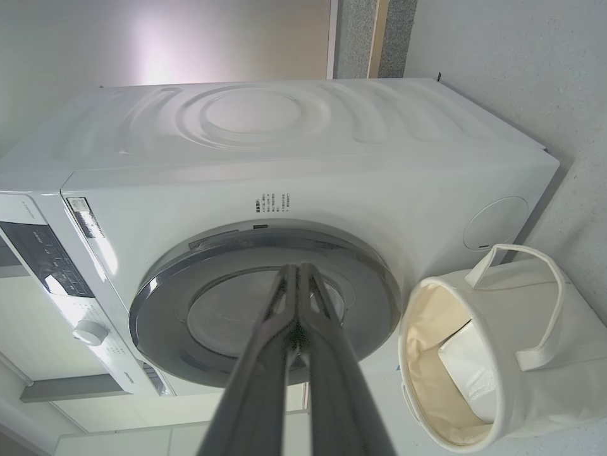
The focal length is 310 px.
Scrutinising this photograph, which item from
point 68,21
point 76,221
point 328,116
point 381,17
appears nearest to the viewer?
point 76,221

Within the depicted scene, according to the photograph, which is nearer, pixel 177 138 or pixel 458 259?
pixel 177 138

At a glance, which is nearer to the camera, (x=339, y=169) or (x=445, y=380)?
(x=339, y=169)

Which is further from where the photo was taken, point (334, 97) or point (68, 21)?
point (68, 21)

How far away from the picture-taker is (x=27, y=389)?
6.362 ft

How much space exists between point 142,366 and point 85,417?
2.13 meters

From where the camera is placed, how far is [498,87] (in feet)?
2.00

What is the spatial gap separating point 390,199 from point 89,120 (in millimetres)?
531

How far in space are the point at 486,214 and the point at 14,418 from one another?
2.77 meters

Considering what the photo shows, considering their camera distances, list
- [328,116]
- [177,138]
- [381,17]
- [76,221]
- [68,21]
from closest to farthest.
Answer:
1. [76,221]
2. [177,138]
3. [328,116]
4. [381,17]
5. [68,21]

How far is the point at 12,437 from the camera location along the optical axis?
71.93 inches

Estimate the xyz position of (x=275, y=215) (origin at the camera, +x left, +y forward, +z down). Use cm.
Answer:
(4.0, 43.7, -1.8)

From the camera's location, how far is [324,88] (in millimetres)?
685

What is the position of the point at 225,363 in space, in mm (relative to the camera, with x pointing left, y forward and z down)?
(165, 650, 284)

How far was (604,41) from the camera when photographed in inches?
16.17

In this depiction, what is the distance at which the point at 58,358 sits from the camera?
1.85m

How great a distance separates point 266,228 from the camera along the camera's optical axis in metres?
0.43

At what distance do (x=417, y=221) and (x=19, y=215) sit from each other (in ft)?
1.89

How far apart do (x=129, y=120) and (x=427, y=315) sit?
2.154 ft

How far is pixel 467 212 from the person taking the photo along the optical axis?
1.622 ft

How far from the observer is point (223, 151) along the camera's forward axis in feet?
1.46

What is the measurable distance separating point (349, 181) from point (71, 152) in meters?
0.41

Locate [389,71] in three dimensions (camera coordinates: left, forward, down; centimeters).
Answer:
(-26.1, 94.5, -47.6)
